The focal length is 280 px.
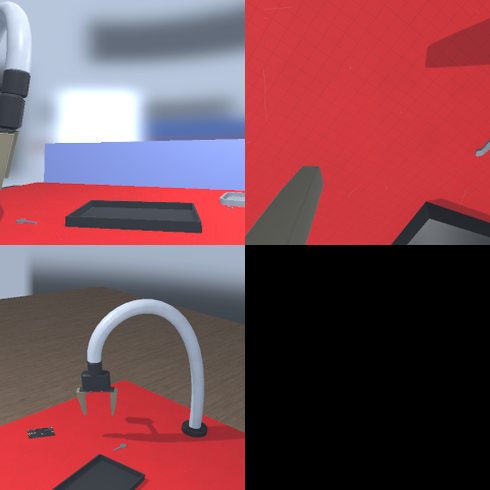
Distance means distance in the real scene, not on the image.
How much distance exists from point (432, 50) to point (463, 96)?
0.041 meters

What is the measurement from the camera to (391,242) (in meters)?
0.279

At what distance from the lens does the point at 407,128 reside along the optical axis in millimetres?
209

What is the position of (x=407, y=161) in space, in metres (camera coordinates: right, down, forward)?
(0.032, 0.032, 0.225)

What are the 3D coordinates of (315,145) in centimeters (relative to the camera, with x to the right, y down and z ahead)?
(-3.7, 1.7, 21.8)

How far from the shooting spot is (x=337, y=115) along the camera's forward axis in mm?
204

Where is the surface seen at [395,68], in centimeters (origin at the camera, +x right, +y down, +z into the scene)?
(1.8, -3.5, 18.4)

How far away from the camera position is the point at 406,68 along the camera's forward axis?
0.604ft

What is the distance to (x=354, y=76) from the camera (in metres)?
0.188

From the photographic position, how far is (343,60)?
0.183 m

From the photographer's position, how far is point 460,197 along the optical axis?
0.805ft

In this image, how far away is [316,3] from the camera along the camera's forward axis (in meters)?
0.167

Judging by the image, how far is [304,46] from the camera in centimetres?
18.0
